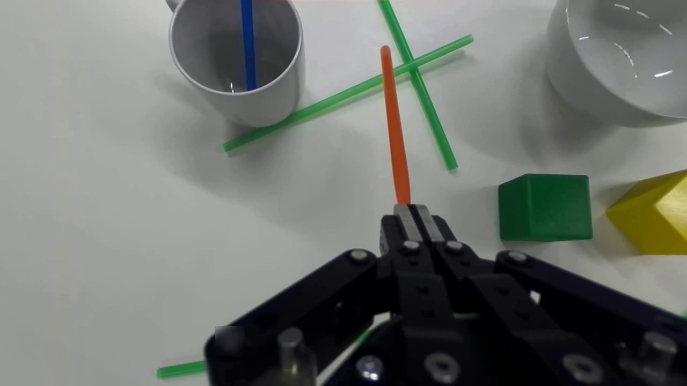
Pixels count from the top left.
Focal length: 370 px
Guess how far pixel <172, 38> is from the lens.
~252 mm
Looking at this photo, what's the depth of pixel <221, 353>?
~81 mm
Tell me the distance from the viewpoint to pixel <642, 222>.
~298 mm
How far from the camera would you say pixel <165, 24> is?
~359 mm
